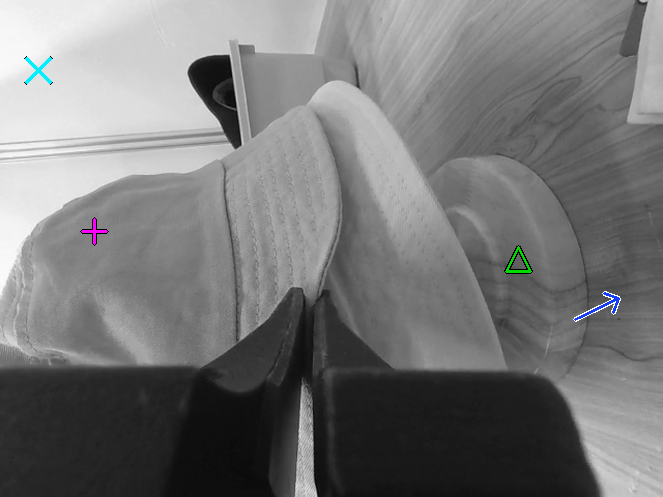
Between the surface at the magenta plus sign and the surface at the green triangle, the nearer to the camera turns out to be the surface at the magenta plus sign.
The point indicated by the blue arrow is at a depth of 18.1 cm.
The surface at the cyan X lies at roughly 65.9 cm from the camera.
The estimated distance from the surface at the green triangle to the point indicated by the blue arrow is 4.7 cm.
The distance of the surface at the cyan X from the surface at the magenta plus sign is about 67.6 cm.
